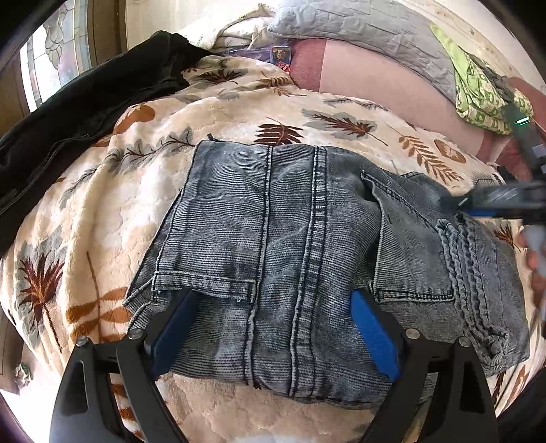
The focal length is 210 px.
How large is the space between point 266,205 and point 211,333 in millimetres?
83

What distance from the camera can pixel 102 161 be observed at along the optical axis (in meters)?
0.180

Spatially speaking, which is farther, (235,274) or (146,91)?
(146,91)

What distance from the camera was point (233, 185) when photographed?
14.1cm

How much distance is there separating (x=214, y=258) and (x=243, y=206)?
39 mm

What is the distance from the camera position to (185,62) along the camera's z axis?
43.7 cm

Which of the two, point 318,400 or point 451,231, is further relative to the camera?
point 451,231

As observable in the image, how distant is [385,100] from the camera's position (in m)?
0.450

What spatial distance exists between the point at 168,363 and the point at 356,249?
0.109 m

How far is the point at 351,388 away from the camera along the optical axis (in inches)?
3.11

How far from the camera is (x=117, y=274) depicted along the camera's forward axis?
119mm

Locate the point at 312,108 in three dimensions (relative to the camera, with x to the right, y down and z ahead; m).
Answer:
(0.077, -0.239, 0.345)

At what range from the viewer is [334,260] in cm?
10.9

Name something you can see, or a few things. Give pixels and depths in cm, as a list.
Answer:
- folded pants (290, 258): 11.2 cm

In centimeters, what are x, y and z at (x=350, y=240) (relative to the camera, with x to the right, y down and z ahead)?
(4.4, 0.4, 11.3)

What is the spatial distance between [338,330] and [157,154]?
0.783ft

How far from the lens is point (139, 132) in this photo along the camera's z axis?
22.4 cm

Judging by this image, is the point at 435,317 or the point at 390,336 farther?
the point at 435,317
